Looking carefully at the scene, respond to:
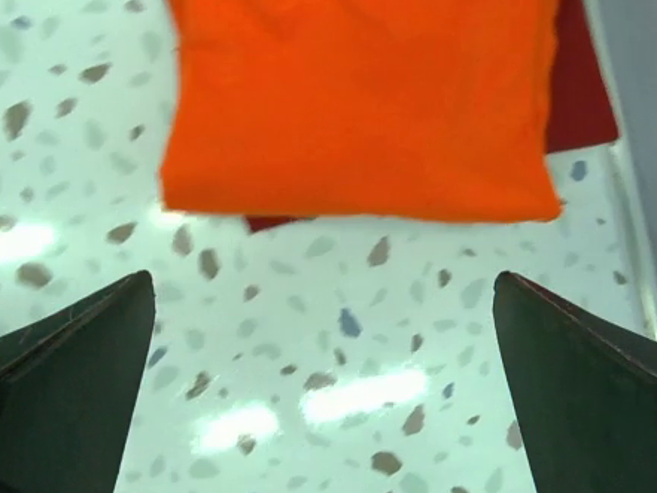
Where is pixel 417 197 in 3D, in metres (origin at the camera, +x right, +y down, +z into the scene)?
(0.049, -0.027, 0.323)

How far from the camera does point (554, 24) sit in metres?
0.403

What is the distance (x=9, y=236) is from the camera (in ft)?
1.237

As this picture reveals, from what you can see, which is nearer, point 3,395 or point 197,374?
point 3,395

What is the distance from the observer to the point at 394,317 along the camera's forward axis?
0.410 meters

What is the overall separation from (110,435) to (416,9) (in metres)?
0.283

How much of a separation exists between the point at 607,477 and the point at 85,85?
1.250 feet

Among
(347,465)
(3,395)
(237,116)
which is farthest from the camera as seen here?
(347,465)

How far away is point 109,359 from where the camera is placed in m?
0.120

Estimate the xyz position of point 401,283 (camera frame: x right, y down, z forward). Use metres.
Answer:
(0.051, 0.025, 0.410)

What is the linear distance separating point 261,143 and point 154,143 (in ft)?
0.346

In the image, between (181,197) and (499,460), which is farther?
(499,460)

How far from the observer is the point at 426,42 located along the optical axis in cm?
32.5

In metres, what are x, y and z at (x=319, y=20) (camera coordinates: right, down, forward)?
(-0.005, -0.125, 0.319)

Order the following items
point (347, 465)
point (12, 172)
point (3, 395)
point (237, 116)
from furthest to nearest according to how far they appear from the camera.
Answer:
1. point (347, 465)
2. point (12, 172)
3. point (237, 116)
4. point (3, 395)

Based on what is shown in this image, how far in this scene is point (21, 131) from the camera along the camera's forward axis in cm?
37.7

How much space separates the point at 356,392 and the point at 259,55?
0.756 ft

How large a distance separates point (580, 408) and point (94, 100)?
1.198ft

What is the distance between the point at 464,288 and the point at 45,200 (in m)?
0.289

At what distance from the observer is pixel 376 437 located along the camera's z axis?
41.0cm

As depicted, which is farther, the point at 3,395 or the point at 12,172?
the point at 12,172

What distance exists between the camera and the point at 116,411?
0.410 ft

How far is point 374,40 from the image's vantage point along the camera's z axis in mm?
320
